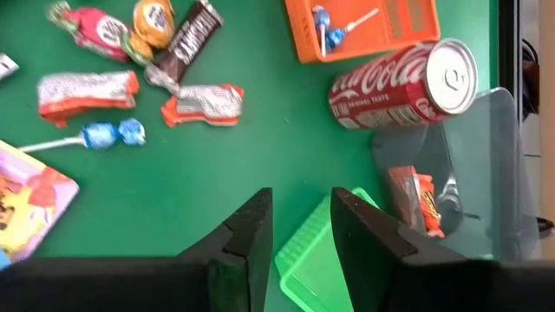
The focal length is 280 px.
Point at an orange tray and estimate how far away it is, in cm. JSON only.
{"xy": [403, 25], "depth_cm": 31.2}
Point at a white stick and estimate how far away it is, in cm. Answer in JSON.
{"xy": [353, 24], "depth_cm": 30.9}
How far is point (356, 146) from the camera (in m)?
0.320
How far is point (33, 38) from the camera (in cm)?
20.8
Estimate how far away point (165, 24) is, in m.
0.217
